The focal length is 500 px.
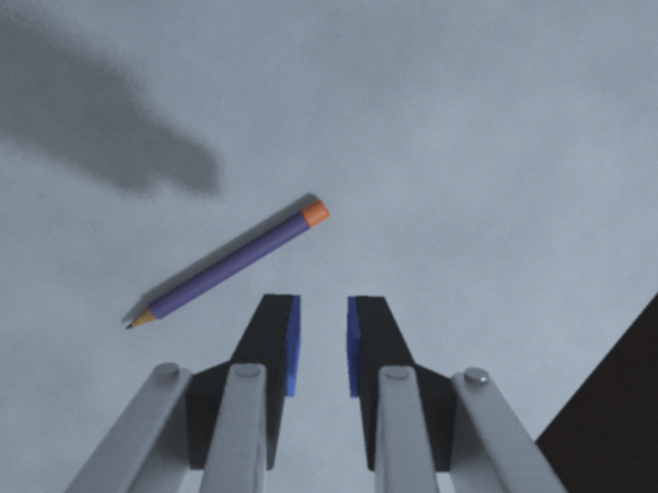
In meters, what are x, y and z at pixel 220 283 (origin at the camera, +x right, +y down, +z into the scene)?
(-0.049, 0.017, 0.226)

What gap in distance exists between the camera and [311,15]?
20.7 cm

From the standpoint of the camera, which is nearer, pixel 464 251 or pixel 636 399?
pixel 464 251

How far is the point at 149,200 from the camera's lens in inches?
8.59

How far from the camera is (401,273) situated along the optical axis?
0.229 m

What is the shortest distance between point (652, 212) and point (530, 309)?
0.232ft

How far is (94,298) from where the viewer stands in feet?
0.740

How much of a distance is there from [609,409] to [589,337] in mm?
495

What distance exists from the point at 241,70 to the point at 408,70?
0.070m

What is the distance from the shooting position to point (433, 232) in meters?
0.226

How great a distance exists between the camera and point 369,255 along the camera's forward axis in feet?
0.744

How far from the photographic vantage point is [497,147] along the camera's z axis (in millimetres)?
220

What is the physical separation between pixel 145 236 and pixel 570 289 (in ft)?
0.648

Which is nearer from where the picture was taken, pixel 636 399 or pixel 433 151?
pixel 433 151

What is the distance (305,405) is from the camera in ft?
0.786

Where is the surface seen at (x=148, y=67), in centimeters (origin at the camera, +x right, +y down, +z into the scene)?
(-7.4, -7.3, 20.8)

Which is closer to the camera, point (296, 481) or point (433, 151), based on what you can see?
point (433, 151)
